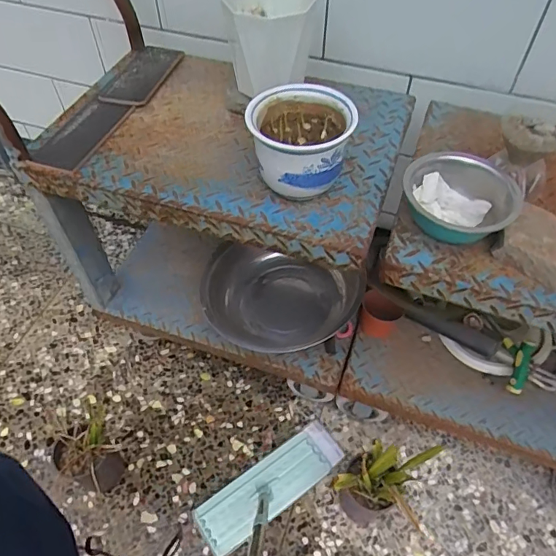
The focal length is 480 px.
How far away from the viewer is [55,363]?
4.374 feet

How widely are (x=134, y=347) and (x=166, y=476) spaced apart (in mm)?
377

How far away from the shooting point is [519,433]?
1.02m

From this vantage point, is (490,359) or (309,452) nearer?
(490,359)

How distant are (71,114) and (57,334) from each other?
2.390 feet

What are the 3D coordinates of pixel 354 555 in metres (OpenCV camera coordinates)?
(0.174, 0.626, 1.072)

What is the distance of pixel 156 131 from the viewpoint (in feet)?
2.87

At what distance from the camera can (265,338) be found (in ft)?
3.71

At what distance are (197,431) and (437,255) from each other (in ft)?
2.67

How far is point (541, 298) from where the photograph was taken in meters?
0.66

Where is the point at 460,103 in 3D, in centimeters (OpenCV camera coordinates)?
(37.5, -35.8, 97.8)

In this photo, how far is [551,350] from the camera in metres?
1.12

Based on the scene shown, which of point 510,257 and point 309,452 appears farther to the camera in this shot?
point 309,452

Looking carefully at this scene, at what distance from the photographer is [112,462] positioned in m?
1.18

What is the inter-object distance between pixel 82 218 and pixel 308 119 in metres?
0.62

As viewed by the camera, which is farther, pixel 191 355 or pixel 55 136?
pixel 191 355

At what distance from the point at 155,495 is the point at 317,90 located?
97.7cm

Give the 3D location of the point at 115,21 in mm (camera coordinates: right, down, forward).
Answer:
(-380, -600, 1113)

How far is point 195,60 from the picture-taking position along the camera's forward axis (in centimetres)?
100.6

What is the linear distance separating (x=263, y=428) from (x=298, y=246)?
0.68 m

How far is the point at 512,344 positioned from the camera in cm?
106.2

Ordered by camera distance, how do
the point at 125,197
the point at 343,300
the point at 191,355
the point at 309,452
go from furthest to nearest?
1. the point at 191,355
2. the point at 309,452
3. the point at 343,300
4. the point at 125,197

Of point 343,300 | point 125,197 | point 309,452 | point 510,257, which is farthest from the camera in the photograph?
point 309,452
